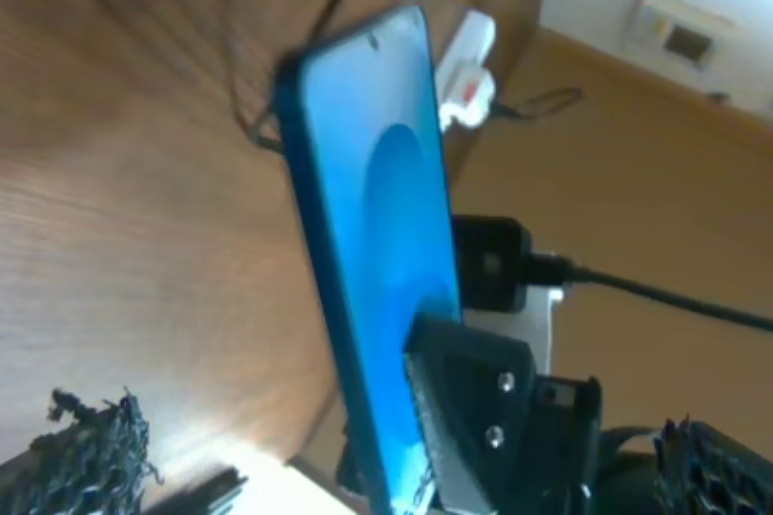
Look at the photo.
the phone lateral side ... left
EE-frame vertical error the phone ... 3.5 centimetres up
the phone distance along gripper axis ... 7.1 centimetres
